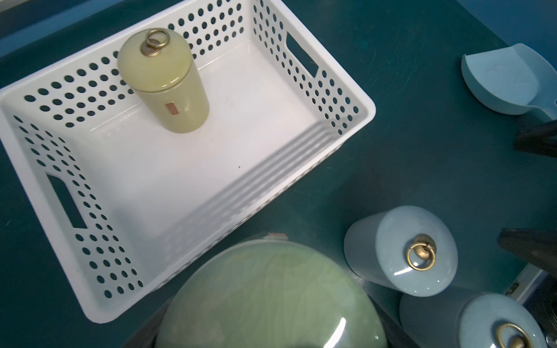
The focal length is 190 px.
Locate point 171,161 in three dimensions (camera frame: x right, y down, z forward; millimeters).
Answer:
(-145, -36, 273)

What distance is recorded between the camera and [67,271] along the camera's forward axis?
0.536 feet

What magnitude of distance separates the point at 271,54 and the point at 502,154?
0.396 metres

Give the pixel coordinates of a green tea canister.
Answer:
(265, 301)

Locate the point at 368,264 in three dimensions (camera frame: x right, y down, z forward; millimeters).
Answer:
(98, 74, 206)

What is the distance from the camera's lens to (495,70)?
13.48 inches

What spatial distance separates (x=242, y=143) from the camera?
28.6cm

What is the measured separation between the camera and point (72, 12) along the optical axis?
12.48 inches

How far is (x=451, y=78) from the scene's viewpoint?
33.9cm

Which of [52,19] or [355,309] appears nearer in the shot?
[355,309]

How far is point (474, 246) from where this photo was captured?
275 millimetres

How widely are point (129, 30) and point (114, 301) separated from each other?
0.900ft

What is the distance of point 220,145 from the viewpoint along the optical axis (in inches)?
11.12

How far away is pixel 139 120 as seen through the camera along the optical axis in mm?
284

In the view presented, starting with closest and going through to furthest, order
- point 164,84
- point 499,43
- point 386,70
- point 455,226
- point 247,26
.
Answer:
point 164,84
point 455,226
point 247,26
point 386,70
point 499,43

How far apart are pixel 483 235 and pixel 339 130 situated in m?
0.250

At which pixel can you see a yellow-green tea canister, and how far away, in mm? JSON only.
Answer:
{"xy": [164, 81], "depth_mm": 206}

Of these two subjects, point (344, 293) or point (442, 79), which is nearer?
point (344, 293)

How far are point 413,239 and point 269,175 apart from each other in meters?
0.177
